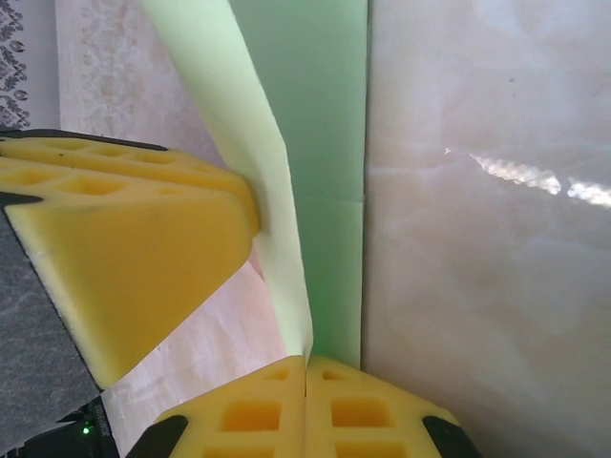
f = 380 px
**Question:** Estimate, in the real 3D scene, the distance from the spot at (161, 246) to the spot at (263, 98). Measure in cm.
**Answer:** 4 cm.

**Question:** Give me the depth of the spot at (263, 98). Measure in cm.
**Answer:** 8 cm.

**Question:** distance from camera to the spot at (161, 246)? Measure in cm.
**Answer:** 7 cm.

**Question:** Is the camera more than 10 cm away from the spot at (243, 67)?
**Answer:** No.

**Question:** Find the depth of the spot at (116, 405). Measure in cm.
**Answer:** 32 cm.

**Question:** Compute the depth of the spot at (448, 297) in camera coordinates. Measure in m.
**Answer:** 0.07 m.

